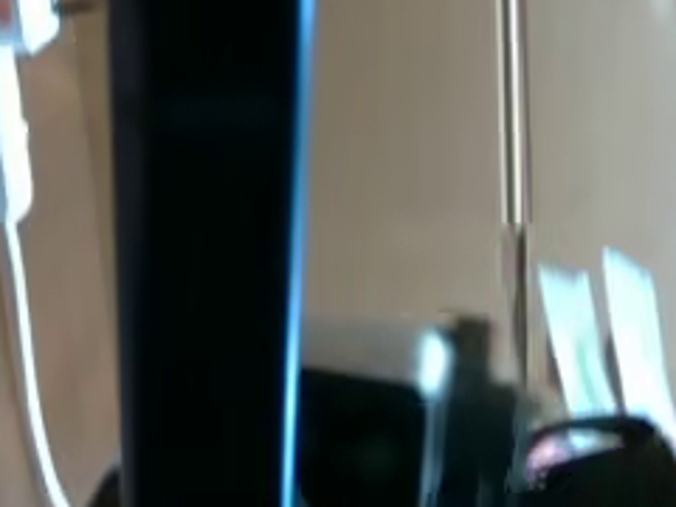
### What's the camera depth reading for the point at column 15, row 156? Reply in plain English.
From the viewpoint of this photo, the point at column 15, row 156 is 54.0 centimeters away.

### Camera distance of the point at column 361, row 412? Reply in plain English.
The distance between the camera and the point at column 361, row 412 comes out to 20.2 centimeters.

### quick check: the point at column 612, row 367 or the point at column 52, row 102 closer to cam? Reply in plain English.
In this photo, of the point at column 612, row 367 and the point at column 52, row 102, the one closer to the camera is the point at column 52, row 102.

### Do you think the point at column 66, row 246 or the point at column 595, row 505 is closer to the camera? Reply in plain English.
Of the point at column 66, row 246 and the point at column 595, row 505, the camera is closer to the point at column 595, row 505.

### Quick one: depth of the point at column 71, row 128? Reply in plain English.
Measured from the camera, the point at column 71, row 128 is 82.2 centimeters away.

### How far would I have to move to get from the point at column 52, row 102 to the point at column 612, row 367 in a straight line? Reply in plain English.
From the point at column 52, row 102 to the point at column 612, row 367 it is 66.7 centimeters.

